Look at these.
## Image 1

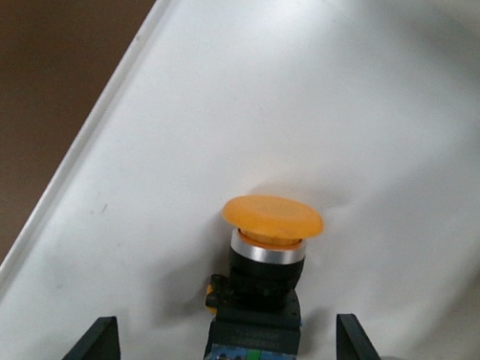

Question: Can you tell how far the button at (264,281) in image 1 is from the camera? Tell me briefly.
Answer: It's about 5.2 inches away.

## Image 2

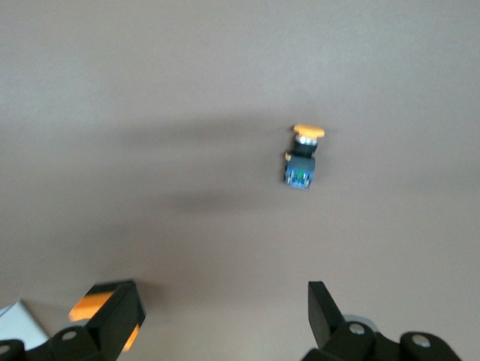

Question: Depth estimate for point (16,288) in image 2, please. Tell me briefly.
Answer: Roughly 19.5 inches.

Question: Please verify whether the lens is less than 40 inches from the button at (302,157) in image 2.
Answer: yes

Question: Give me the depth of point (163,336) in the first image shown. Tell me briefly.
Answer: I'd estimate 6.7 inches.

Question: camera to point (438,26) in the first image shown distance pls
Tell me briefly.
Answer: Around 5.7 inches.

